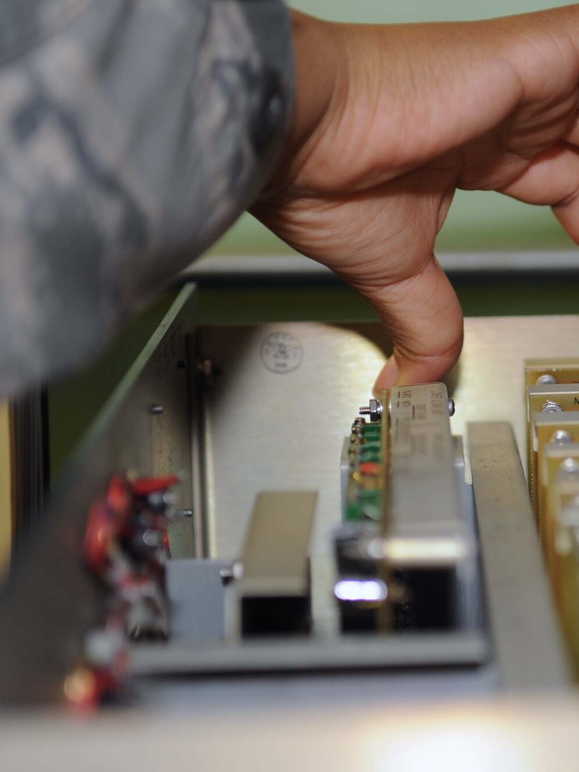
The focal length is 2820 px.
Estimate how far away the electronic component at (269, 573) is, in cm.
71.0
